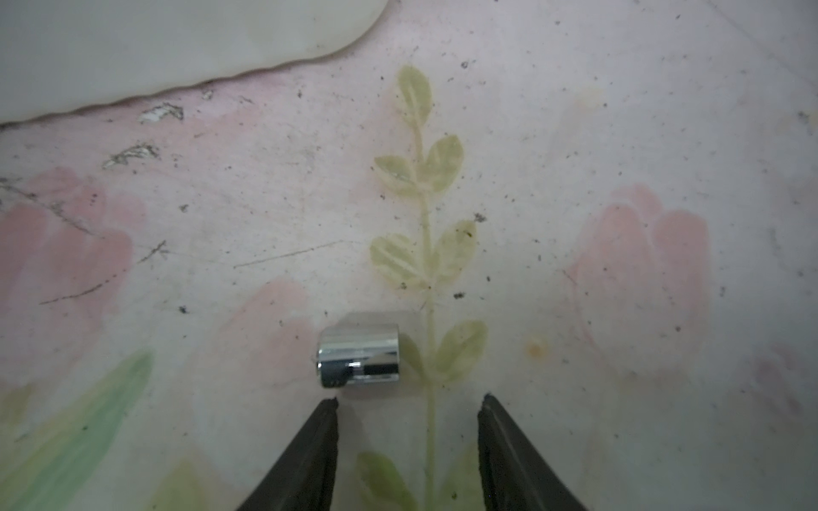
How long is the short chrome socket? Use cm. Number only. 2.8
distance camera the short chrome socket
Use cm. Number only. 9.6
